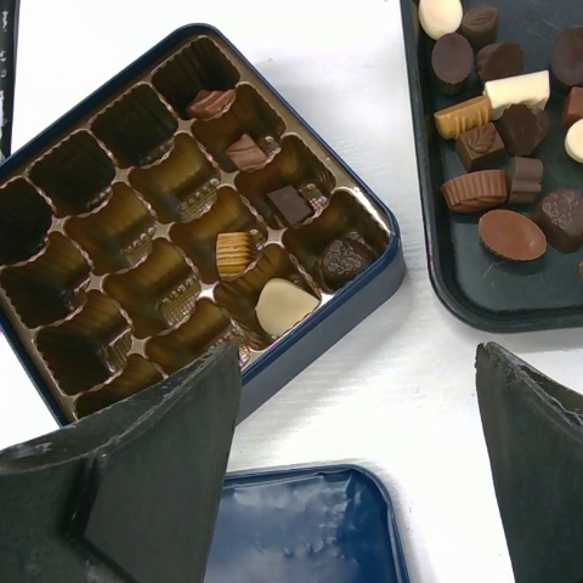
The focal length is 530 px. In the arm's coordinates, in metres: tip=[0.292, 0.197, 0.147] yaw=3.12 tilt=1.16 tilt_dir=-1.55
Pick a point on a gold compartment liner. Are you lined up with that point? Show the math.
Gold compartment liner: pixel (134, 215)
Going straight down, the gripper lands at: (383, 392)
Error right in the picture ≈ -0.147 m
Error up in the picture ≈ 0.103 m
Picture right, in the arm's axes = (cos(yaw), sin(yaw)) = (cos(3.12), sin(3.12)) = (-1.000, 0.022)
Picture up, in the arm's axes = (-sin(yaw), cos(yaw)) = (-0.022, -1.000)
Move = error right × picture right + error up × picture up = -0.147 × (-1.000, 0.022) + 0.103 × (-0.022, -1.000) = (0.145, -0.106) m
Target = tip + move = (0.292, 0.197) + (0.145, -0.106) = (0.437, 0.091) m
Length of the move = √(0.145² + (-0.106)²) = 0.180 m
Lined up (within 0.02 m)? 0.180 ≥ 0.02, so no
